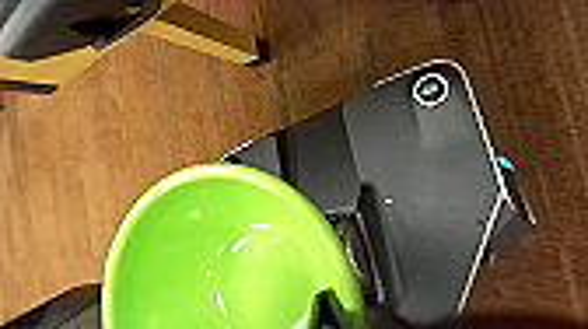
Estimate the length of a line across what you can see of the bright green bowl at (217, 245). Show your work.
True size ≈ 10.9 cm
Opposite edges: (113, 245), (341, 245)
Apparent size = 341 - 113 = 228 px
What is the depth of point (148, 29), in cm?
78.1
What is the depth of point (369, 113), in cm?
60.6
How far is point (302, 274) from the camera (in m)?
0.164
